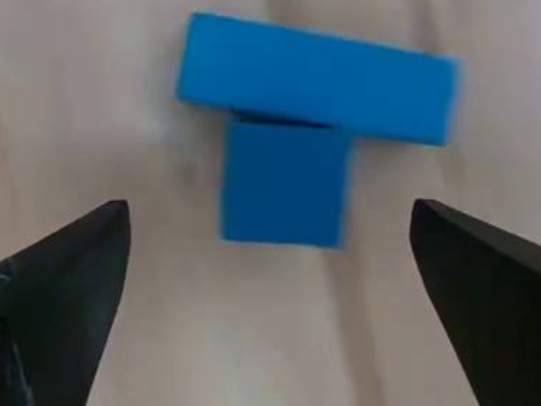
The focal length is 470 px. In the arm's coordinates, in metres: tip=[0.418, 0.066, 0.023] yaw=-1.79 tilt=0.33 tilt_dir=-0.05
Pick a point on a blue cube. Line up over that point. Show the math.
Blue cube: pixel (286, 161)
Where the gripper would land: (283, 224)
Offset right in the image ≈ 0.001 m
Offset up in the image ≈ 0.015 m
Image right, in the arm's axes = (cos(yaw), sin(yaw)) = (cos(-1.79), sin(-1.79)) = (-0.217, -0.976)
Image up, in the arm's axes = (-sin(yaw), cos(yaw)) = (0.976, -0.217)
Move = offset right × image right + offset up × image up = 0.001 × (-0.217, -0.976) + 0.015 × (0.976, -0.217) = (0.014, -0.004) m
New position = tip + move = (0.418, 0.066) + (0.014, -0.004) = (0.432, 0.062) m
Distance to move = √(0.014² + (-0.004)²) = 0.015 m
Already lined up (within 0.02 m)? 0.015 < 0.02, so yes
